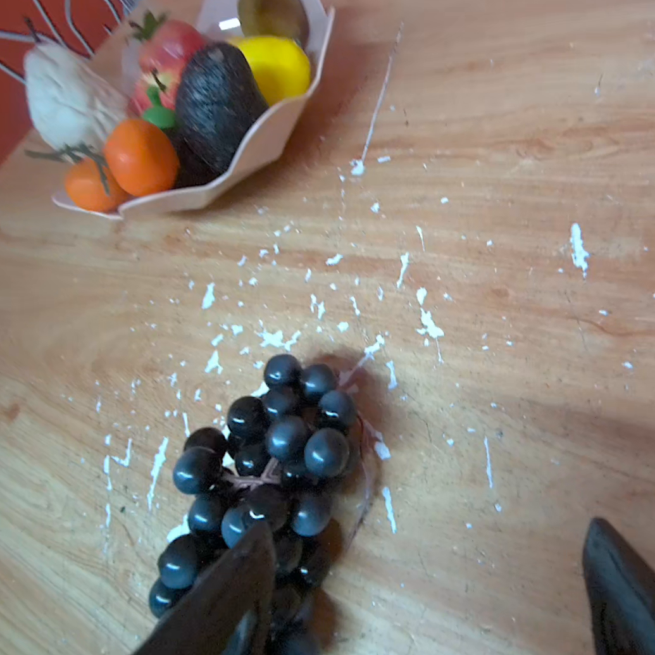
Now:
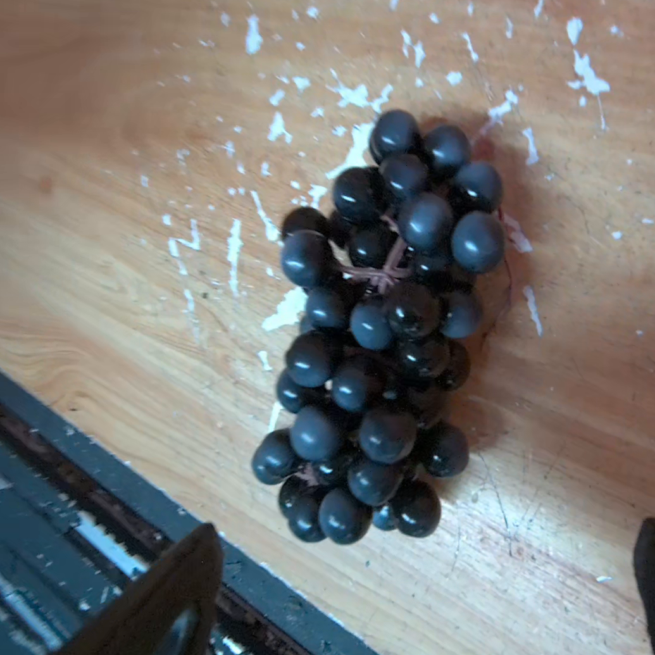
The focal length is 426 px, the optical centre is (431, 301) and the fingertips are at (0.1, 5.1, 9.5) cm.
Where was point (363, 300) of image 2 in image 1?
[235, 505]
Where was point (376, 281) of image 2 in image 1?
[253, 488]
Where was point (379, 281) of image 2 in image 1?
[254, 488]
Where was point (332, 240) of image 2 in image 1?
[227, 453]
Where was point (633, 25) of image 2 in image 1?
[457, 293]
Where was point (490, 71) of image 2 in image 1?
[367, 322]
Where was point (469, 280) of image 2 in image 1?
[320, 484]
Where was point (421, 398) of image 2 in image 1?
[275, 597]
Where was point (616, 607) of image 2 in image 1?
out of view
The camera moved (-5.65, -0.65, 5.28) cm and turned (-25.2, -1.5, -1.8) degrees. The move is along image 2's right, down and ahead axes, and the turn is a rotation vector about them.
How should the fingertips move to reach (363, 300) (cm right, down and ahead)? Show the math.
Match in image 1: (235, 505)
Lens distortion: small
Without the rotation = (235, 505) rotated by (25.2, 1.5, 1.8) degrees = (263, 298)
Parallax in x = 263 - 363 = -100 px
Pixels from centre = 263 - 431 = -168 px
Depth = (focal length · move right - pixels from centre · move ahead) / parallax = (426 · (-5.65) - (-168) · 5.28) / (-100) = (-2406.9 - (-887.04)) / (-100) = -1519.86 / (-100) = 15.2 cm
Right of the camera = (x - centre x) · depth / focal length = (363 - 431) · 15.2 / 426 = -2.4 cm
Down from the camera = (y - centre y) · depth / focal length = (300 - 301) · 15.2 / 426 = 0.0 cm
From the fingertips = (right, down, depth) - fingertips = (-2.4, 0.0, 15.2) - (0.1, 5.1, 9.5) = (-2.5, -5.1, 5.7) cm
Between the fingers? no
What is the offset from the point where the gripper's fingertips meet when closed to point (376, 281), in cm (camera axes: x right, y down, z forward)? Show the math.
Match in image 1: (253, 488)
Lens distortion: small
Without the rotation = (253, 488) rotated by (25.2, 1.5, 1.8) degrees = (277, 284)
Parallax in x = 277 - 376 = -99 px
Pixels from centre = 277 - 431 = -154 px
Depth = (focal length · move right - pixels from centre · move ahead) / parallax = (426 · (-5.65) - (-154) · 5.28) / (-99) = (-2406.9 - (-813.12)) / (-99) = -1593.78 / (-99) = 16.1 cm
Right of the camera = (x - centre x) · depth / focal length = (376 - 431) · 16.1 / 426 = -2.1 cm
Down from the camera = (y - centre y) · depth / focal length = (281 - 301) · 16.1 / 426 = -0.8 cm
From the fingertips = (right, down, depth) - fingertips = (-2.1, -0.8, 16.1) - (0.1, 5.1, 9.5) = (-2.2, -5.9, 6.6) cm
Between the fingers? no
